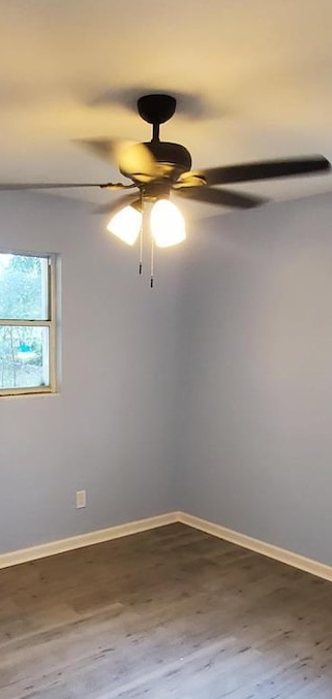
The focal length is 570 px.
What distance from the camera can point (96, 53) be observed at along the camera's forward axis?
6.24 ft

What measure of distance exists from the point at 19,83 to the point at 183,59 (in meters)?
0.58

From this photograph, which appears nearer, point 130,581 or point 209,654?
point 209,654

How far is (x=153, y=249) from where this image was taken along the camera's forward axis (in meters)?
4.30

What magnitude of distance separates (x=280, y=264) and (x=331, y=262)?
0.37m

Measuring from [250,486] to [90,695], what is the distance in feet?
7.03

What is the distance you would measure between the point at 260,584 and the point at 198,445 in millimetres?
1304

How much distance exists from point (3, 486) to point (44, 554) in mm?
623

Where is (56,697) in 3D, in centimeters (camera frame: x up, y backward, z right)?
(-152, -224, -47)

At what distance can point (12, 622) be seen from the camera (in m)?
2.86

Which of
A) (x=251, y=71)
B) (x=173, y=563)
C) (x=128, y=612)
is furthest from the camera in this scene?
(x=173, y=563)

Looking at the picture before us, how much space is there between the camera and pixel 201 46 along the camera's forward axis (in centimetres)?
189

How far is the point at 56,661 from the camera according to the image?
2.52 meters

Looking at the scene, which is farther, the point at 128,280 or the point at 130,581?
the point at 128,280

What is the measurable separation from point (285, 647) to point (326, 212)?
2549 millimetres

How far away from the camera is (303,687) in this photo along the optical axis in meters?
2.44

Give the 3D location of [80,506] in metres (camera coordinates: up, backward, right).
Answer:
(-1.17, -4.00, -0.63)

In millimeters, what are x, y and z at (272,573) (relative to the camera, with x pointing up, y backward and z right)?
(-1509, -3665, 710)

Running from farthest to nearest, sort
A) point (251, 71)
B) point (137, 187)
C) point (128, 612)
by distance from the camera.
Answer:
point (128, 612), point (137, 187), point (251, 71)

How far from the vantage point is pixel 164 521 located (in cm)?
457

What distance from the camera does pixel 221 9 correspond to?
1694 mm

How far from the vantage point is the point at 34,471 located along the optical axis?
373 centimetres

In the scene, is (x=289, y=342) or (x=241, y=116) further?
(x=289, y=342)
